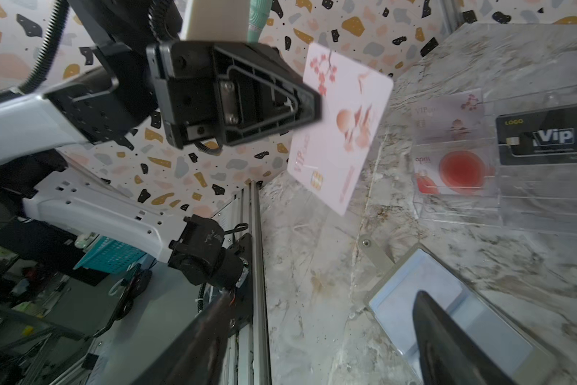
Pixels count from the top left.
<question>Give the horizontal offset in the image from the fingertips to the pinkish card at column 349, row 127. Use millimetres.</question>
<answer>14 mm to the right</answer>
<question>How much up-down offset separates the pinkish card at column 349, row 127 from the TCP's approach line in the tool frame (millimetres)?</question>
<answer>45 mm up</answer>
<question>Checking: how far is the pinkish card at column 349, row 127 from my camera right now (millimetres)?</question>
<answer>135 mm</answer>
